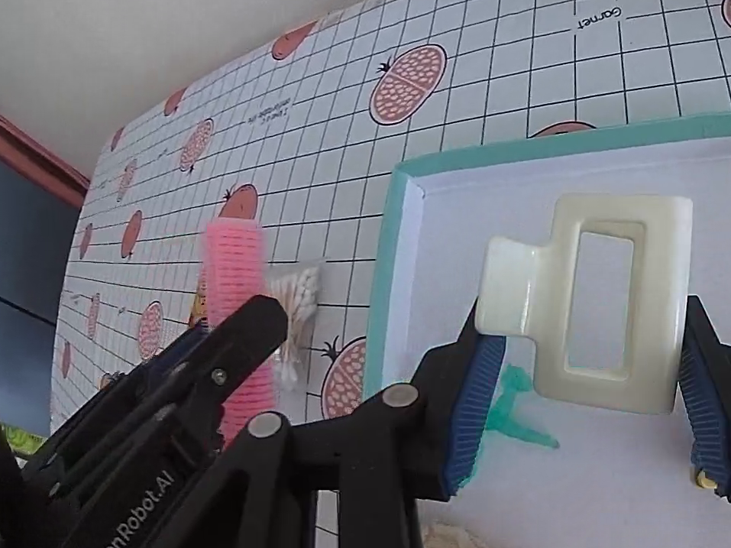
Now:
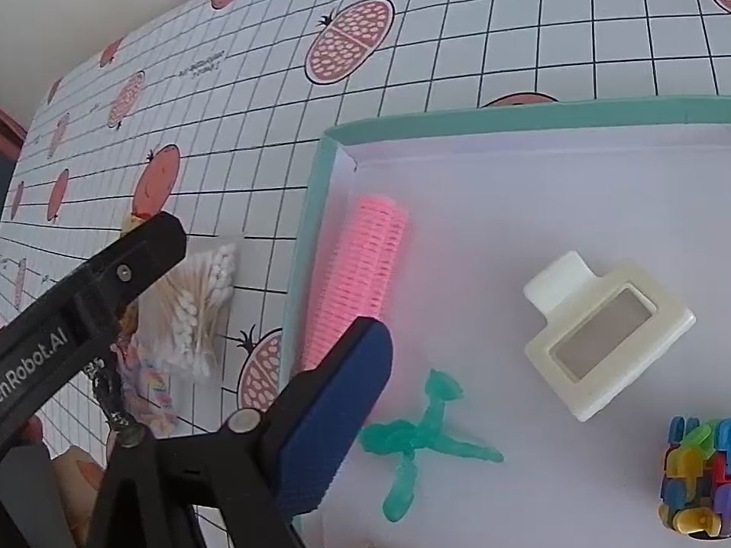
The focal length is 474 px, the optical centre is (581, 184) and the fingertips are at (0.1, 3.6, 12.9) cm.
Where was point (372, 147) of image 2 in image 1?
[437, 177]
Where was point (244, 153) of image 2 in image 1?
[320, 188]
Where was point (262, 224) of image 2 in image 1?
[341, 249]
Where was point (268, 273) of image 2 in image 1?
[349, 290]
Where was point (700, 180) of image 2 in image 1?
[720, 187]
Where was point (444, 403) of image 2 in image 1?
[516, 393]
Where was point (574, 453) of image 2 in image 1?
[620, 435]
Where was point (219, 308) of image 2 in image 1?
[304, 323]
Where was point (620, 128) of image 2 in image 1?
[650, 147]
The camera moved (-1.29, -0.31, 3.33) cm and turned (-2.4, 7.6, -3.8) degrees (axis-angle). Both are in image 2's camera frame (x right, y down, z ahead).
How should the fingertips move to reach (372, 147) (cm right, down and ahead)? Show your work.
Match in image 1: (437, 177)
Lens distortion: too large to triangulate
Estimated depth ≈ 21.5 cm
Right of the camera ≈ -10.2 cm
Down from the camera ≈ -1.8 cm
From the fingertips = (right, down, depth) - fingertips = (-10.2, -1.8, 21.5) - (0.1, 3.6, 12.9) = (-10.3, -5.4, 8.6) cm
Would the fingertips close on that exact spot? no
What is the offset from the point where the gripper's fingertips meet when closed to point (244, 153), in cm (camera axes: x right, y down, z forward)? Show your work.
Match in image 1: (320, 188)
Lens distortion: too large to triangulate
Estimated depth ≈ 24.8 cm
Right of the camera ≈ -21.7 cm
Down from the camera ≈ -2.0 cm
From the fingertips = (right, down, depth) - fingertips = (-21.7, -2.0, 24.8) - (0.1, 3.6, 12.9) = (-21.8, -5.6, 11.9) cm
Would the fingertips close on that exact spot? no
